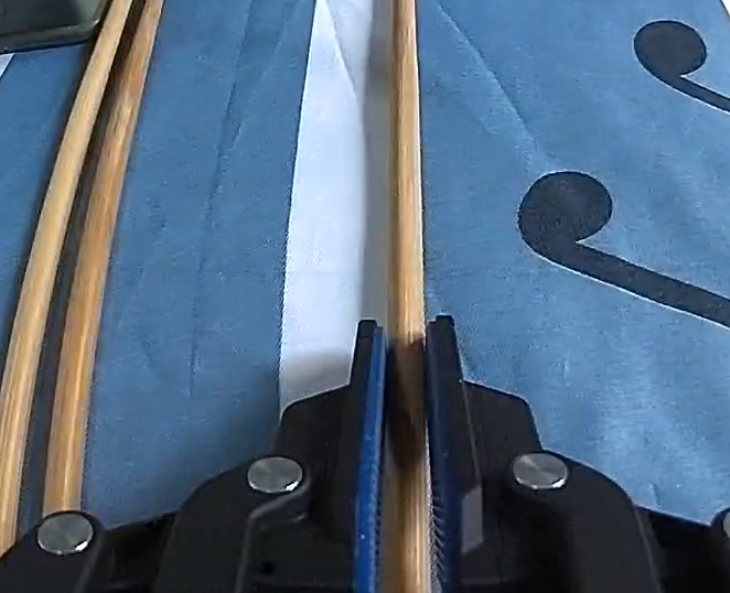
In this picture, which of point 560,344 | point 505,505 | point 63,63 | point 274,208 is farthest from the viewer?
point 63,63

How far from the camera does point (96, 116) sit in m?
0.175

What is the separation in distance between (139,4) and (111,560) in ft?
0.589

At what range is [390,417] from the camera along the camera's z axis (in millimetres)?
126

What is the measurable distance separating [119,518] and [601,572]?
0.093 m

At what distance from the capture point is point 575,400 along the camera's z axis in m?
0.127

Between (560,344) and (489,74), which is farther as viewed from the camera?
(489,74)

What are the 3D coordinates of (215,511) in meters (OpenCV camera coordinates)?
(-0.018, 0.026, 0.078)

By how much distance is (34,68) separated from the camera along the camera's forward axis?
189 millimetres

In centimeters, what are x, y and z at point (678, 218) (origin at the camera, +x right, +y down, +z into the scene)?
(7.2, -1.6, 14.5)

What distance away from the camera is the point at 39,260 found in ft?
0.482

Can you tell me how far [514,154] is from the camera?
0.157m

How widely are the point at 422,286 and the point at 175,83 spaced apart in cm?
9.4

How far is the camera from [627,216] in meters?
0.146

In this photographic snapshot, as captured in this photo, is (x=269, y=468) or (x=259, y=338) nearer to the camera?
(x=269, y=468)

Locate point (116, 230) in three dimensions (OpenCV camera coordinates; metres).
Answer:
(-0.060, -0.014, 0.156)

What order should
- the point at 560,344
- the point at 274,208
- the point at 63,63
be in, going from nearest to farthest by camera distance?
the point at 560,344, the point at 274,208, the point at 63,63

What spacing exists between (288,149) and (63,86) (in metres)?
0.079

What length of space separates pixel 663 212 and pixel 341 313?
7.7 cm

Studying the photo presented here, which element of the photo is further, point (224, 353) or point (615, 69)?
point (615, 69)

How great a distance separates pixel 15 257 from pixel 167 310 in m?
0.046

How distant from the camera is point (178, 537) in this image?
7.4 centimetres

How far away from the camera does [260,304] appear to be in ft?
0.471
